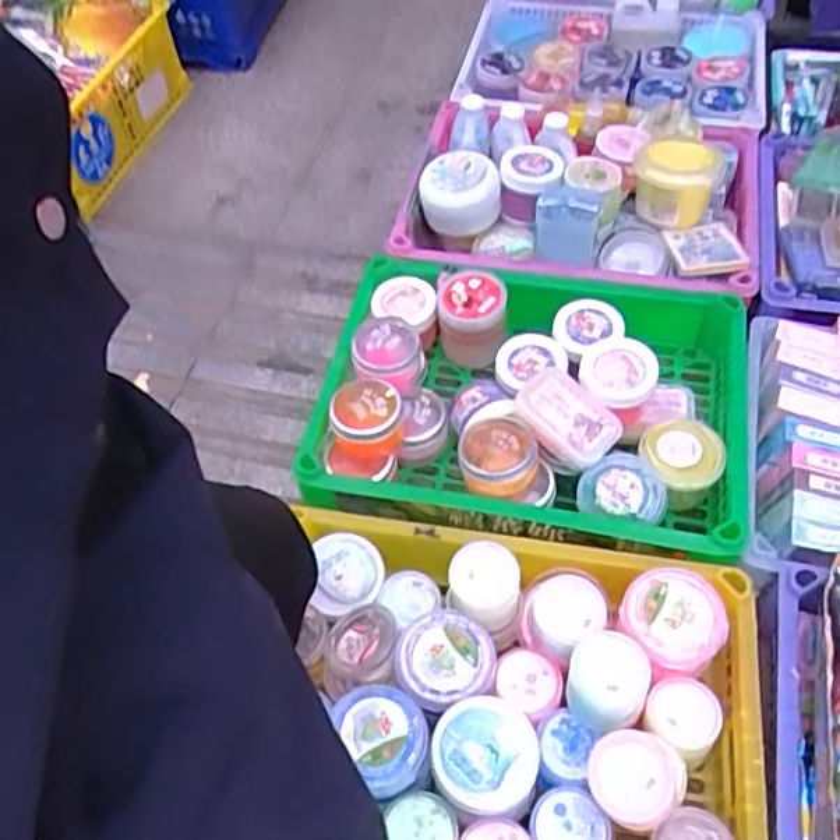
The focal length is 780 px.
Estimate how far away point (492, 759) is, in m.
0.518
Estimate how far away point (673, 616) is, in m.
0.566
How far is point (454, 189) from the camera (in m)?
0.858
